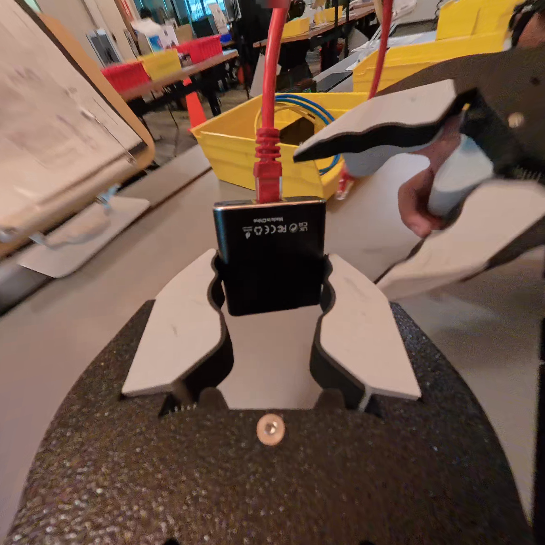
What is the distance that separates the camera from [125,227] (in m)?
0.454

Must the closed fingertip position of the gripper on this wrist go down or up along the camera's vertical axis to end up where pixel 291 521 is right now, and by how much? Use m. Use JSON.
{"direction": "down", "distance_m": 0.052}

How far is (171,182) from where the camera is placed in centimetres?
54.9

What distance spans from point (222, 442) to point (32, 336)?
1.366 feet

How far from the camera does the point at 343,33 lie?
110.82 inches

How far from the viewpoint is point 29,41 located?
32.2 cm

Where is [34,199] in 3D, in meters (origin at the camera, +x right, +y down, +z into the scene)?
(-0.323, -0.099, 0.310)

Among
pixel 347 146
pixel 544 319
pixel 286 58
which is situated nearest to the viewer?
pixel 347 146

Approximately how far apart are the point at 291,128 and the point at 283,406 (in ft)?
1.503

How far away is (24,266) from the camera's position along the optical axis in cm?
42.4

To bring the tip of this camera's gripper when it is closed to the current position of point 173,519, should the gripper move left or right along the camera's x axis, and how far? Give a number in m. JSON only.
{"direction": "left", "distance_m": 0.016}

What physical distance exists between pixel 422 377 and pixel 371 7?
4.493 metres

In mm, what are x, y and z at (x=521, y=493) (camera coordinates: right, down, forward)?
(156, 139, 144)

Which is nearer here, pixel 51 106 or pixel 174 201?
pixel 51 106

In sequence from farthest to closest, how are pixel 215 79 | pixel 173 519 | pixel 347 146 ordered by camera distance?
pixel 215 79 → pixel 347 146 → pixel 173 519

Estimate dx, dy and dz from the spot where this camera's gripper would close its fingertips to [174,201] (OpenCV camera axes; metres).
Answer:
(-0.207, -0.141, 0.344)

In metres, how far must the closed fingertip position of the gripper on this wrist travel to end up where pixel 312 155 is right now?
0.074

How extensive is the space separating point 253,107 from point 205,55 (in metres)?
1.860

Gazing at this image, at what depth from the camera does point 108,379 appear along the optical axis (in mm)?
62

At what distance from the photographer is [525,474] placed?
0.488ft

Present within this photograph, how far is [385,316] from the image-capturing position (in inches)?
3.25

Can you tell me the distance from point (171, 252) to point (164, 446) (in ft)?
1.194

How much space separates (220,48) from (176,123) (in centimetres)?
227.6

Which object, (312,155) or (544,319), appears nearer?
(312,155)

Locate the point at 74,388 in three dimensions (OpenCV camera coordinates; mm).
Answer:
(-52, 31, 60)

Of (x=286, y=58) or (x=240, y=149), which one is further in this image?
(x=286, y=58)

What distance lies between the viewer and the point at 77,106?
353mm
